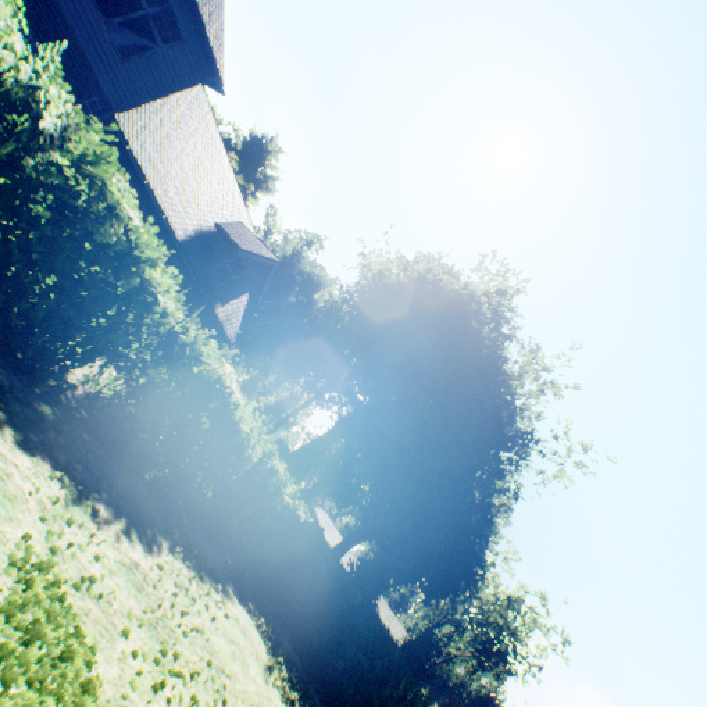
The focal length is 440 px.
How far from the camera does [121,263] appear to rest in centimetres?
600

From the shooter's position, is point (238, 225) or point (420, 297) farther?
point (420, 297)

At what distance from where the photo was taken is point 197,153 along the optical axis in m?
17.7

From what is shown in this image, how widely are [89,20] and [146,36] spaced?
24.3 feet

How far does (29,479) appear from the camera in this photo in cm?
454

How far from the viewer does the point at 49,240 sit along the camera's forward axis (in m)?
5.26

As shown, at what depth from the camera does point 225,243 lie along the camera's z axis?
19105 mm

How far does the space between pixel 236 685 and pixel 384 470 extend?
143ft

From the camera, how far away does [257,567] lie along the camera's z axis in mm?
13418

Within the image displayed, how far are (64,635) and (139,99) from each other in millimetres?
14260

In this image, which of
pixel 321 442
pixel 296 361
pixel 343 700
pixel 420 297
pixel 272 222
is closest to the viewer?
pixel 343 700

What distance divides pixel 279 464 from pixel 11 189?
8194 mm

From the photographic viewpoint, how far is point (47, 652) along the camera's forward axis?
11.5ft

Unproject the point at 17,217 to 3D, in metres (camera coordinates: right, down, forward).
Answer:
(-3.80, -1.55, 4.94)

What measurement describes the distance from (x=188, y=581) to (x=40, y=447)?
364 centimetres

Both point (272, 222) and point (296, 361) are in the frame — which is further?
point (272, 222)

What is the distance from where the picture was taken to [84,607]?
4.56 m

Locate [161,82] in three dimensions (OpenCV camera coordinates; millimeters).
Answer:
(-5837, -8288, 13074)

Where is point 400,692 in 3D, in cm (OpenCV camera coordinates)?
(138, 981, 1354)

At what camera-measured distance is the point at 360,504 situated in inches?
2314

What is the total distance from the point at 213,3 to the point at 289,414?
35.8 meters

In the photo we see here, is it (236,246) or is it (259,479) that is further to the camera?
(236,246)

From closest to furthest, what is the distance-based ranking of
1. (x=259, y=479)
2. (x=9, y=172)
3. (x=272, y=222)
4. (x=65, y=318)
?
1. (x=9, y=172)
2. (x=65, y=318)
3. (x=259, y=479)
4. (x=272, y=222)
